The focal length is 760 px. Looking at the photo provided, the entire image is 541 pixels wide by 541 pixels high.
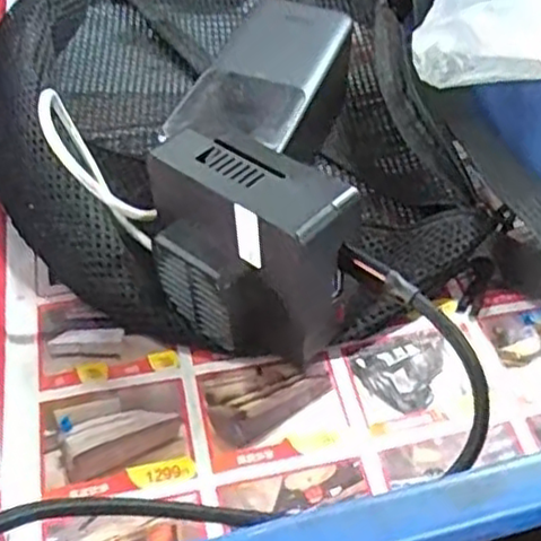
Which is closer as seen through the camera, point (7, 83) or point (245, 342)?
point (245, 342)

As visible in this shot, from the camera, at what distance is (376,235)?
348 millimetres

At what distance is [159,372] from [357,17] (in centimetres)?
25.6

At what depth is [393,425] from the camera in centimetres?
29.0

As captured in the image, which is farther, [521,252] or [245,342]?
[521,252]

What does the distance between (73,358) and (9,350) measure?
0.087 feet

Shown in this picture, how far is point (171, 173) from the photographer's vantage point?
0.280m

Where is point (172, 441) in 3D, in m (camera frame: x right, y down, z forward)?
(-0.036, 0.063, 0.285)

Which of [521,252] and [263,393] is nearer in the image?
[263,393]

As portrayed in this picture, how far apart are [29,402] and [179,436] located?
0.061 m

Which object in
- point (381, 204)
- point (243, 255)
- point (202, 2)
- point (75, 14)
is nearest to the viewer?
point (243, 255)

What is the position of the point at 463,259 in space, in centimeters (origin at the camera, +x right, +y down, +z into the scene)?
(8.2, -0.5, 32.1)

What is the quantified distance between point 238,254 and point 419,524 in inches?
4.69

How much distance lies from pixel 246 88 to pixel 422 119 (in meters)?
0.084

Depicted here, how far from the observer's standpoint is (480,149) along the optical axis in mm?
370

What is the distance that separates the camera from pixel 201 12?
47.0 centimetres

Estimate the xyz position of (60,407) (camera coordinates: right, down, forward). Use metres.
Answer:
(-0.080, 0.052, 0.296)

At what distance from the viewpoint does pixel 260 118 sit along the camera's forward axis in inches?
13.14

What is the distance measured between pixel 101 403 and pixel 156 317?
3.9 cm

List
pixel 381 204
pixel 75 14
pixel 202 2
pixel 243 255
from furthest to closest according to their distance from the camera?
pixel 202 2 → pixel 75 14 → pixel 381 204 → pixel 243 255

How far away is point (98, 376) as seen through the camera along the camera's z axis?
0.304 m

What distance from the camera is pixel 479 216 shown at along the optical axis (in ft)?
1.089

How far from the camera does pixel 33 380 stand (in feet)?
1.000
